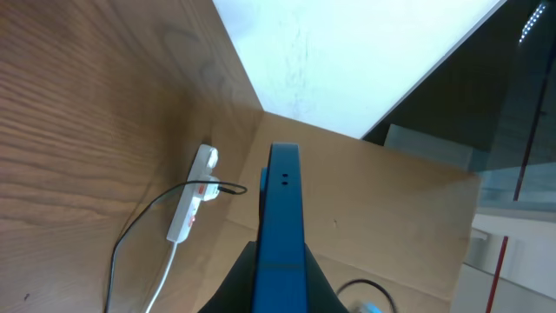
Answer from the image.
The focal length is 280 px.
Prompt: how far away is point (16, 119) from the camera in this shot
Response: 22.1 cm

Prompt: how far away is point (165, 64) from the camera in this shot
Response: 38.4 cm

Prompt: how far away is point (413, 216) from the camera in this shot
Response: 89.8 cm

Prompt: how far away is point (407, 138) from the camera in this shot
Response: 95.8 cm

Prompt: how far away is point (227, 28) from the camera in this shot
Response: 51.9 cm

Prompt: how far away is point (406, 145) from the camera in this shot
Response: 96.0 cm

